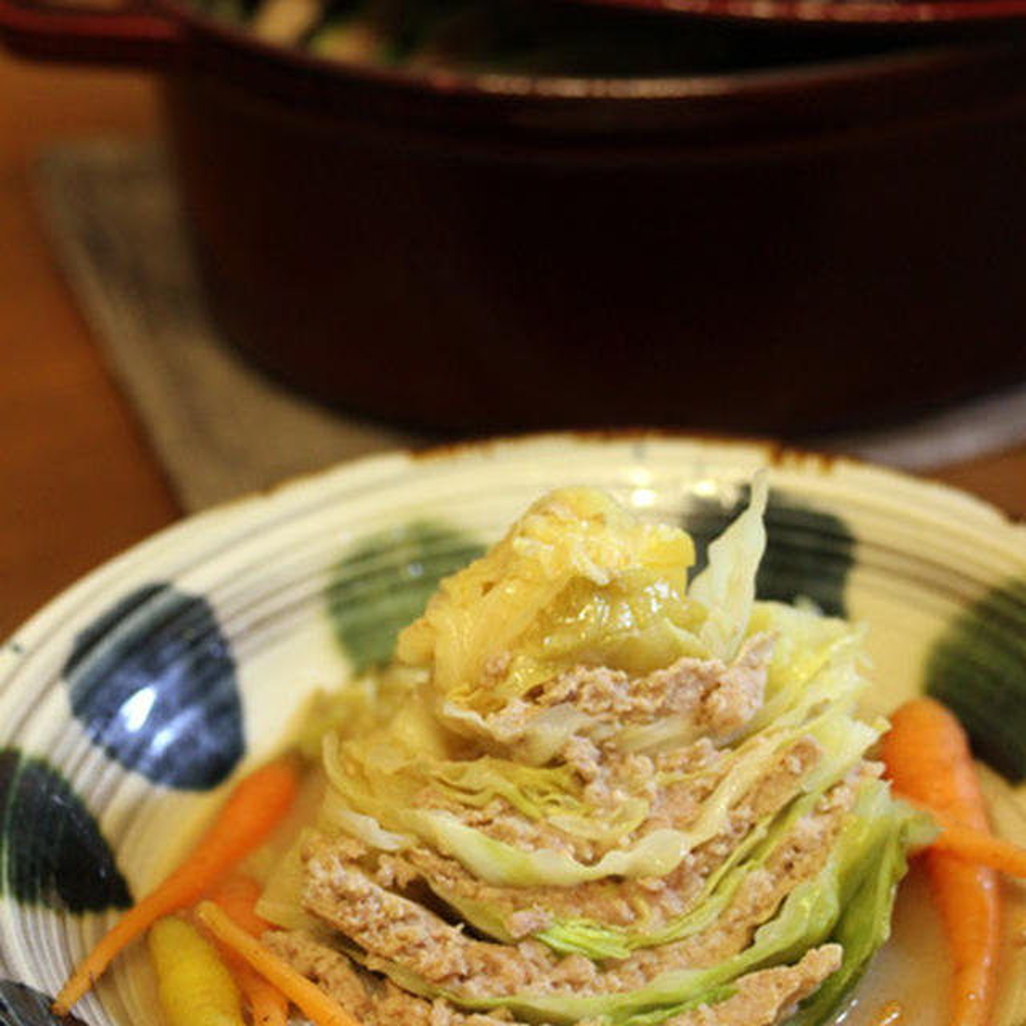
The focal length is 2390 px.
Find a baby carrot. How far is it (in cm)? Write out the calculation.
Location: (196, 869)
Endpoints: (52, 1007), (295, 767)
Apparent size = √((295 - 52)² + (1007 - 767)²) = 342 px
Actual size ≈ 7.5 cm
Depth = focal length · actual size / apparent size = 2390 · 7.5 / 342 = 52.4 cm
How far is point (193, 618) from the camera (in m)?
0.55
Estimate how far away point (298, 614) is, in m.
0.56
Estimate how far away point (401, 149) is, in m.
0.68
